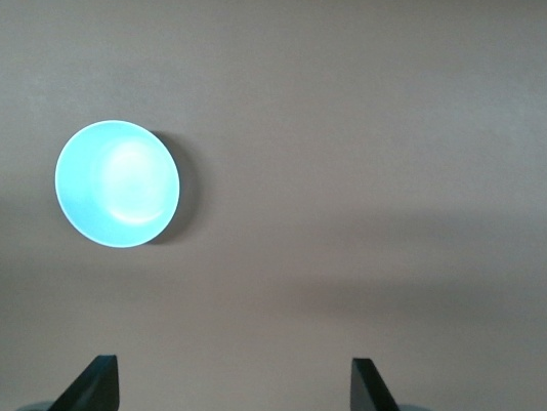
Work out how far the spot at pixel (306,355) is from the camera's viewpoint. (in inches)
17.2 inches
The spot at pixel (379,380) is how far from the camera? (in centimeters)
12.7 centimeters
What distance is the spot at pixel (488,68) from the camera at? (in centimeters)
39.3 centimeters
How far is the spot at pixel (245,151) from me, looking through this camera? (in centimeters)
40.9 centimeters
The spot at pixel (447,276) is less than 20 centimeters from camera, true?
no
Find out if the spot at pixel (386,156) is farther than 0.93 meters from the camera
no
